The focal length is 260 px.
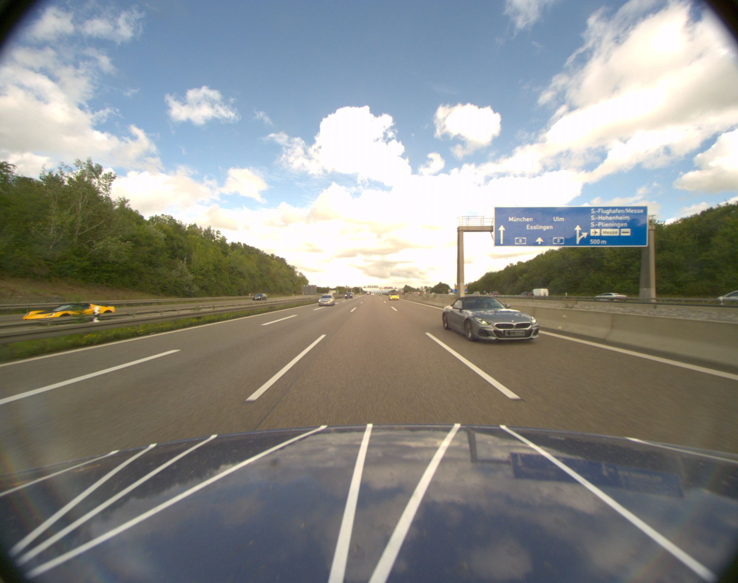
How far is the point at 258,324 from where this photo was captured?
1462cm

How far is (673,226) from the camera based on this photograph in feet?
166

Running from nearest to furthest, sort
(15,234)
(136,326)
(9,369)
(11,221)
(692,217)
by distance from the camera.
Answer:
1. (9,369)
2. (136,326)
3. (15,234)
4. (11,221)
5. (692,217)

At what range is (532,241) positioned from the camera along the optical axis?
1010 inches

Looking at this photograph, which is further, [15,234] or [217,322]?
[15,234]

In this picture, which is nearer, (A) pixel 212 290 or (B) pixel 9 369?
(B) pixel 9 369

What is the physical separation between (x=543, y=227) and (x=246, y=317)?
28369 millimetres

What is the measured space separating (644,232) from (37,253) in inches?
2251

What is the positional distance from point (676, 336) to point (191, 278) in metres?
50.5

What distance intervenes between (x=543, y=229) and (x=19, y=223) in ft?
164

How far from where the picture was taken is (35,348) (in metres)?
8.07

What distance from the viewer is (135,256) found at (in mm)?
35050

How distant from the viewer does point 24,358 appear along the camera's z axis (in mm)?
7104

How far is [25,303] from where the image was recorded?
2070 centimetres

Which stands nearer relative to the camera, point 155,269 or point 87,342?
point 87,342

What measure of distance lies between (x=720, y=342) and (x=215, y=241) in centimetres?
8579

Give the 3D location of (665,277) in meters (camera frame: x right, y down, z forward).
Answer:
(51.00, -2.89, 44.75)

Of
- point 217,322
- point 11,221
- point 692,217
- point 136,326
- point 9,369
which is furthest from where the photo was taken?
point 692,217

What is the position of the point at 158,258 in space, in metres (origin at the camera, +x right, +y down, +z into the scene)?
(-30.84, -5.14, 37.64)

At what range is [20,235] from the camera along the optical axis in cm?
2294

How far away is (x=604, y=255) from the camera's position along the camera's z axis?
2241 inches

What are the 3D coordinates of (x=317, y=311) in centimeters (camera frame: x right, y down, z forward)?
(-483, 156, 2372)

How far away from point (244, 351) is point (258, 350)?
39 centimetres
